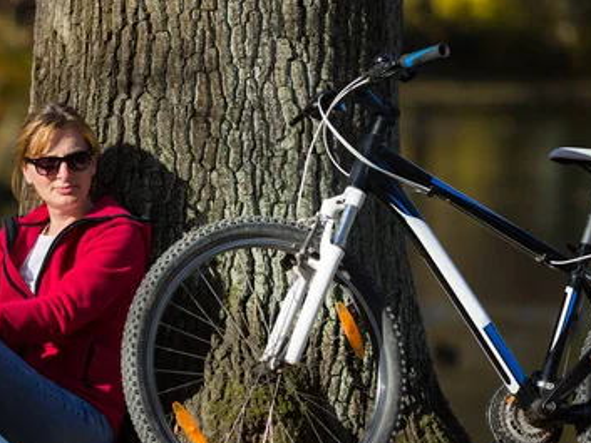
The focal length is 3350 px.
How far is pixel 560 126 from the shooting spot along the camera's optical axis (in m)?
52.2

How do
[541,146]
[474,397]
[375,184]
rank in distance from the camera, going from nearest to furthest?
[375,184] → [474,397] → [541,146]

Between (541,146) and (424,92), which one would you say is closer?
(541,146)

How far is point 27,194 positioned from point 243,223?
1.79 metres

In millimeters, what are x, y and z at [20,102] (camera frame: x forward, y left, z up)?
(32704, 2679, 1160)

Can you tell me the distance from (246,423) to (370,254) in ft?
2.62

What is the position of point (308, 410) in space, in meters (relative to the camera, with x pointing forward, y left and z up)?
(10.52, -0.04, -0.59)

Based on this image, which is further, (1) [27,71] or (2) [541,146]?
(2) [541,146]

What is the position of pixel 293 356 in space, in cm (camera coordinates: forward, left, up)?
(955, 0, -39)

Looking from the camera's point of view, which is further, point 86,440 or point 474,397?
point 474,397

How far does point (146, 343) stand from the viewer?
9.38 metres

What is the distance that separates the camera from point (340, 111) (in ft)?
34.9

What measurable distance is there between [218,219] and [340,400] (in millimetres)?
690

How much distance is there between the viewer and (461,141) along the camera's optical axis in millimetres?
46448

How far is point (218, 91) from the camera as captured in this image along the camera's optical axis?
34.8 ft

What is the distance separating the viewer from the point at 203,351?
1061cm

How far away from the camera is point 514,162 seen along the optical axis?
40.6m

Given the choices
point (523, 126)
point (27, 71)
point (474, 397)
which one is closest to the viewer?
point (474, 397)

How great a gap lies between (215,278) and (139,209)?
1.28ft

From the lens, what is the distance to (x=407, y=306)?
11.2 metres

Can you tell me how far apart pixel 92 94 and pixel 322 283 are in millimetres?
1664

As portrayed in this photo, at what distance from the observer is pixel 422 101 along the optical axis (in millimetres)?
67310

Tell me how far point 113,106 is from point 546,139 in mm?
36799
